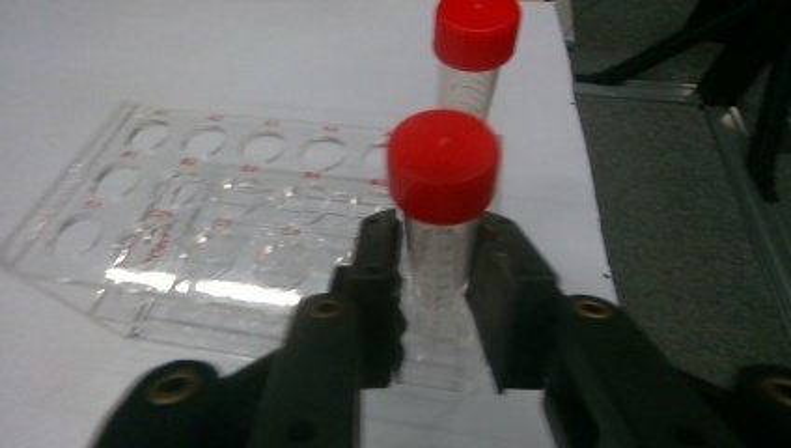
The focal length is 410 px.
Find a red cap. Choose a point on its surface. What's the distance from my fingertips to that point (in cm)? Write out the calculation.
Where the fingertips would meet: pixel (427, 247), depth ≈ 11.2 cm
Red cap: pixel (443, 148), depth ≈ 6.4 cm
Forward = object depth − fingertip depth = 6.4 − 11.2 = -4.8 cm
Right of the fingertips ≈ -0.1 cm
Down from the fingertips ≈ -1.8 cm
Total distance = √(forward² + right² + down²) = √((-4.8)² + (-0.1)² + (-1.8)²) = 5.1 cm
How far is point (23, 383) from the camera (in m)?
0.17
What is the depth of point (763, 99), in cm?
96.4
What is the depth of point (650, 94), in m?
1.17
